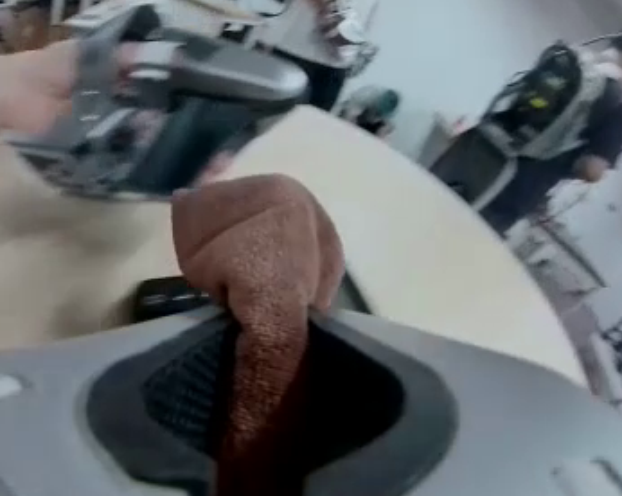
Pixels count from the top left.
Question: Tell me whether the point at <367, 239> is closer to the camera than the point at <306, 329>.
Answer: No

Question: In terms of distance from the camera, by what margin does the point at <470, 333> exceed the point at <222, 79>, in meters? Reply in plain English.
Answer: With the point at <222, 79> set to zero depth, the point at <470, 333> sits at 0.207 m.

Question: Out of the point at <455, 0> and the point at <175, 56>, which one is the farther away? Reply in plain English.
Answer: Between the point at <175, 56> and the point at <455, 0>, the one that lies farther from the camera is the point at <455, 0>.

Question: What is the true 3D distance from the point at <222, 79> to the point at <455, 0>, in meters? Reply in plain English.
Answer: Between the point at <222, 79> and the point at <455, 0>, the distance is 3.191 m.

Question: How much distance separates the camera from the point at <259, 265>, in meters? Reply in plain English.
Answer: In camera coordinates, the point at <259, 265> has a depth of 0.094 m.

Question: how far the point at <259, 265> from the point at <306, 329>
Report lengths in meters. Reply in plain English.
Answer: The estimated distance from the point at <306, 329> to the point at <259, 265> is 0.027 m.

